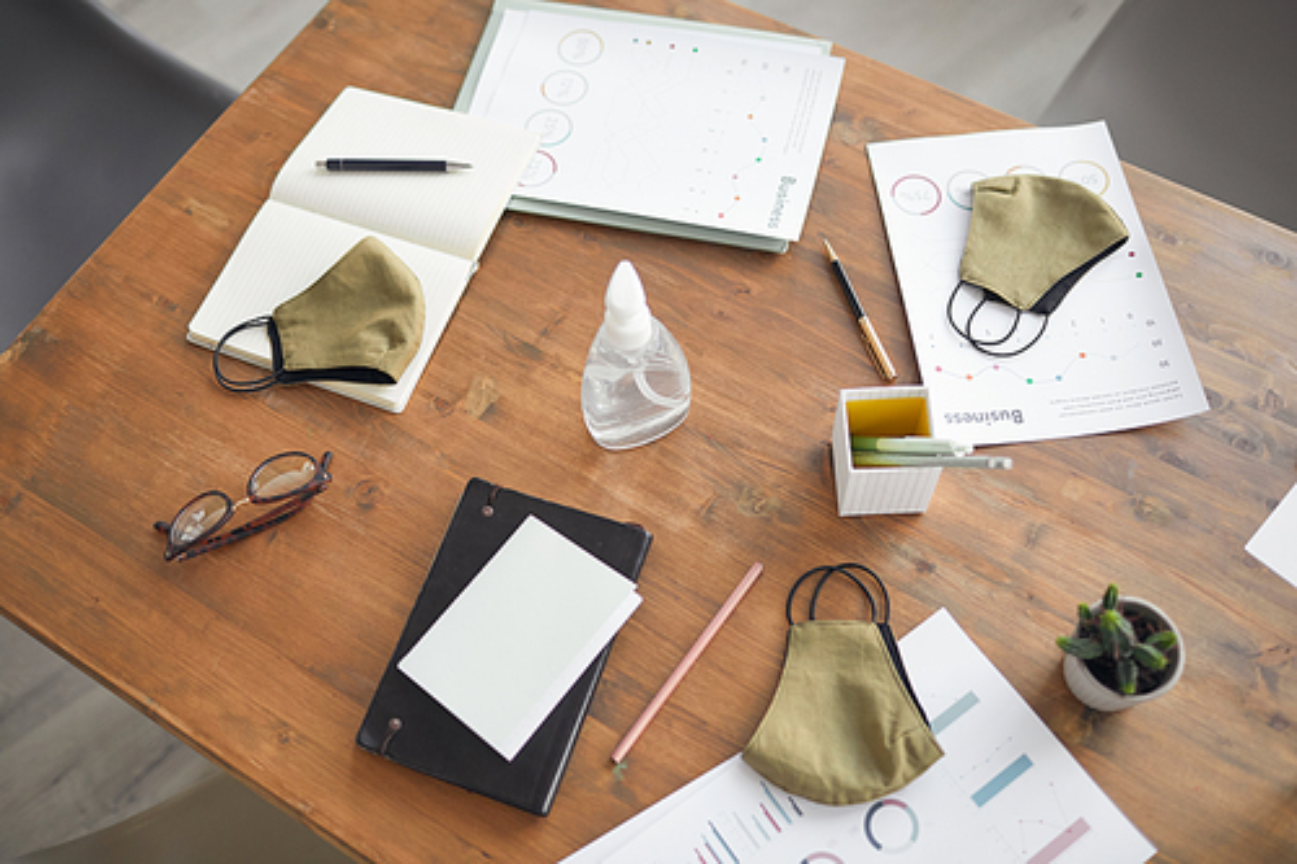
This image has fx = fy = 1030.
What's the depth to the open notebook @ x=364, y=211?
about 880mm
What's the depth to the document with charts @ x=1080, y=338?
about 793mm
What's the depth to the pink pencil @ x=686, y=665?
about 714mm
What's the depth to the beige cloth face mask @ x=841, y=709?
about 690mm
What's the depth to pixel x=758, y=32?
about 943mm
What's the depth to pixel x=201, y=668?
about 738mm
